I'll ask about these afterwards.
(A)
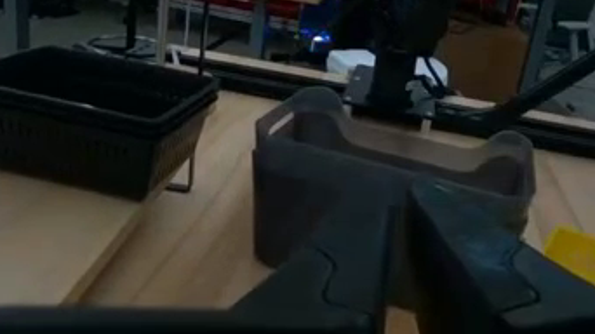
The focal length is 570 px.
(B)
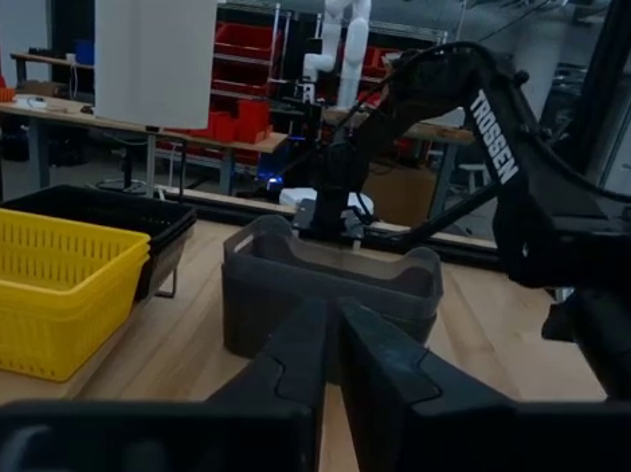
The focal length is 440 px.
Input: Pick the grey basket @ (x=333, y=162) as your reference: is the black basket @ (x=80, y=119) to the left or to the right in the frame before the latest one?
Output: left
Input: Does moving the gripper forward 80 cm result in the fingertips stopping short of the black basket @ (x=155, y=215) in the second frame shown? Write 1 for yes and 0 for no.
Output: 0
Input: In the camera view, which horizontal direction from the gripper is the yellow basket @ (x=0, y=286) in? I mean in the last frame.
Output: left
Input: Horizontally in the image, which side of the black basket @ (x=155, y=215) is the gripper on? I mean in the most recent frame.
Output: right
